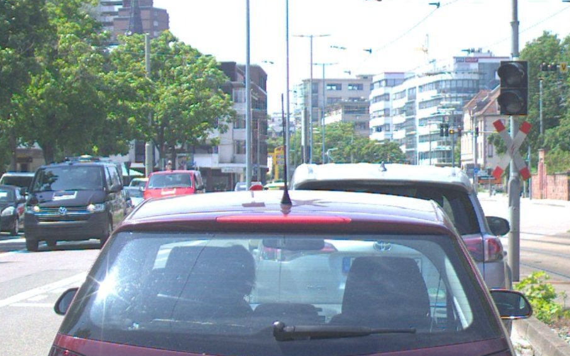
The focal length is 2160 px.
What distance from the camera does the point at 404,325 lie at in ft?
21.8

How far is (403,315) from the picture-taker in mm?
6674

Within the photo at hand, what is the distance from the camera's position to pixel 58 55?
260ft

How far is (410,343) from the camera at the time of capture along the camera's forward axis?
292 inches

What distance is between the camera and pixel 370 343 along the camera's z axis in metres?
6.30

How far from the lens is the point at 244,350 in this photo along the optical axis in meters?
6.38
